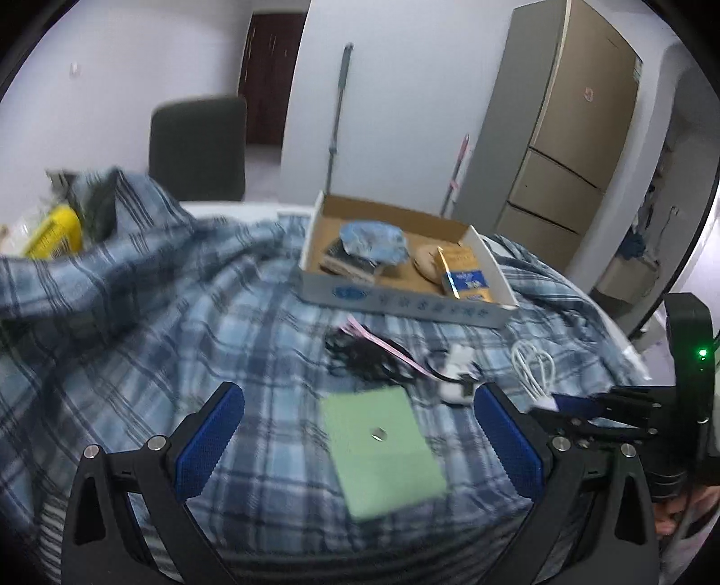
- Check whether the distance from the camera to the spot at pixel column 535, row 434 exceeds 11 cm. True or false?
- False.
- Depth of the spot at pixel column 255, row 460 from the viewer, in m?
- It's 0.153 m away.
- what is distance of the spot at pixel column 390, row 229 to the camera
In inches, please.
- 11.9 in, roughly.
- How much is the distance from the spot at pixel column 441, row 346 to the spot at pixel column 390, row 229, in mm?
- It comes to 140 mm.
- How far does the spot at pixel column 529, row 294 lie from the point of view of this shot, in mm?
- Roughly 369 mm from the viewpoint.
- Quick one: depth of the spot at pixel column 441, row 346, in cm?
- 26.7 cm from the camera.
